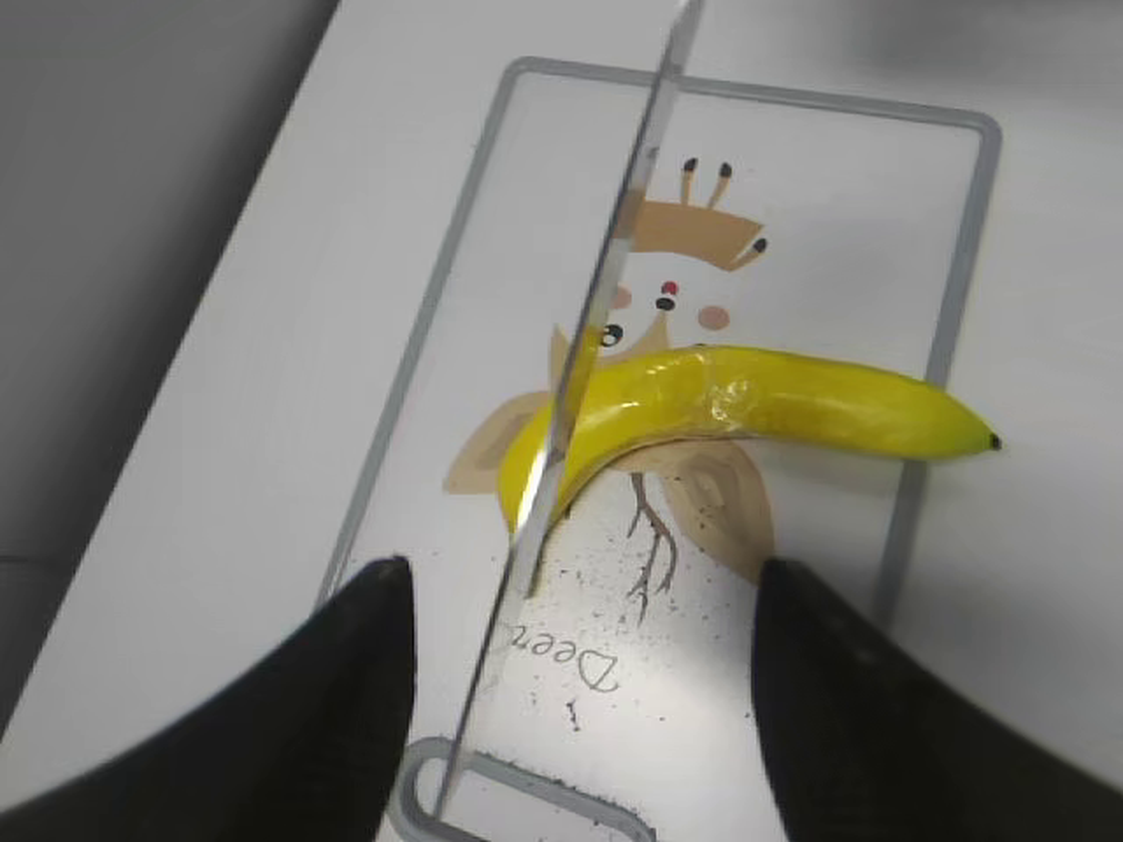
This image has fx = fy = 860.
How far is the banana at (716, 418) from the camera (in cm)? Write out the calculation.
True size ~ 12.9 cm
Opposite edges: (573, 441), (930, 385)
Apparent size = sqrt((930 - 573)**2 + (441 - 385)**2) = 361 px
Distance from the camera = focal length * true size / apparent size = 860 * 12.9 / 361 = 30.7 cm
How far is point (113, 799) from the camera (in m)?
0.06
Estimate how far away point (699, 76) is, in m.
0.39
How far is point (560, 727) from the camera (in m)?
0.34
